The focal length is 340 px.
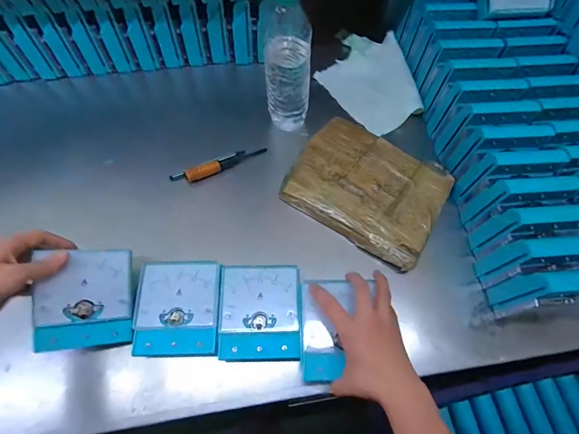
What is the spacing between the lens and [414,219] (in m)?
0.503

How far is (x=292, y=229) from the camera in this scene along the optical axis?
90.9 centimetres

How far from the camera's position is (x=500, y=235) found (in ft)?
1.431

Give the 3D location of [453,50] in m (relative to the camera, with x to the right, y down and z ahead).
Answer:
(0.252, -0.254, 0.537)

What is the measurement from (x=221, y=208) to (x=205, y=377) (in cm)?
57.9

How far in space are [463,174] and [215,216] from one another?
0.613m

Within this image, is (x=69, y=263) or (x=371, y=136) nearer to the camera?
(x=69, y=263)

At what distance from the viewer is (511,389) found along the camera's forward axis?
591mm

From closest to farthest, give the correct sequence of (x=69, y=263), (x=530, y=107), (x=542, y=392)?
1. (x=69, y=263)
2. (x=530, y=107)
3. (x=542, y=392)

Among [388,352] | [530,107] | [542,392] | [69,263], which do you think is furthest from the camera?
[542,392]

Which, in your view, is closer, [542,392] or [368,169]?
[368,169]

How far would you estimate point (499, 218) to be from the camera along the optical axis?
1.439 feet

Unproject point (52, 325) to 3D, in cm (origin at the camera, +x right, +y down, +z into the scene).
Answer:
(-26.4, 12.1, 38.4)

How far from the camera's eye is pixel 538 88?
0.495m

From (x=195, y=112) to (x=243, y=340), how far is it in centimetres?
61.1

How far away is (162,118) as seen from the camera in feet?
2.642

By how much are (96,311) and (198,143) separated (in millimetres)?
577

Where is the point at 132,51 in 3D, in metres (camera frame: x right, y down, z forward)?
(-0.270, -0.283, 0.619)

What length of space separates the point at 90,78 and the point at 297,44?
0.404 metres

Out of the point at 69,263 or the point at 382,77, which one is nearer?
the point at 69,263

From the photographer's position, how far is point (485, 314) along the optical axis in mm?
465

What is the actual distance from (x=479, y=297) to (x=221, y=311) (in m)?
0.362

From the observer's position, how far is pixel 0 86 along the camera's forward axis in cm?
64.1
